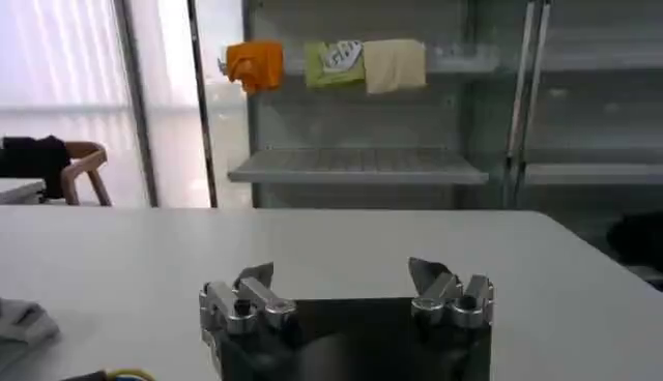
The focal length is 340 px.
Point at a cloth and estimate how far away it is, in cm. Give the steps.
Pixel: (395, 57)
Opposite edges: (366, 68), (424, 63)
Apparent size = √((424 - 366)² + (68 - 63)²) = 58 px
Physical size ≈ 18.3 cm
Depth = focal length · physical size / apparent size = 340 · 18.3 / 58 = 107.3 cm
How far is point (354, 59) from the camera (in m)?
1.070
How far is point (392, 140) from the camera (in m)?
1.506
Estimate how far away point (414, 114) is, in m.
1.460
